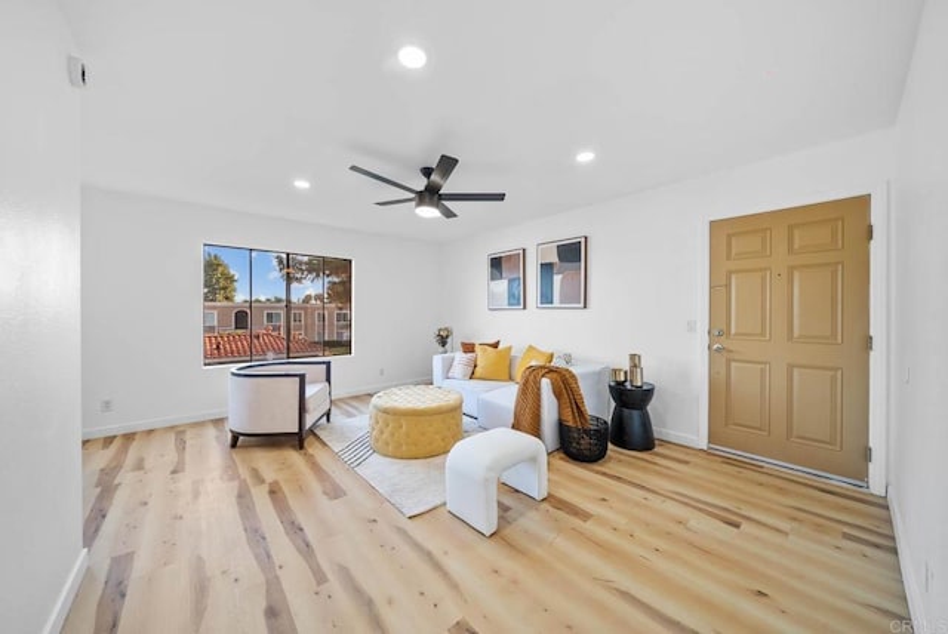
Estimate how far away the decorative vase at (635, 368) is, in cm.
331.7
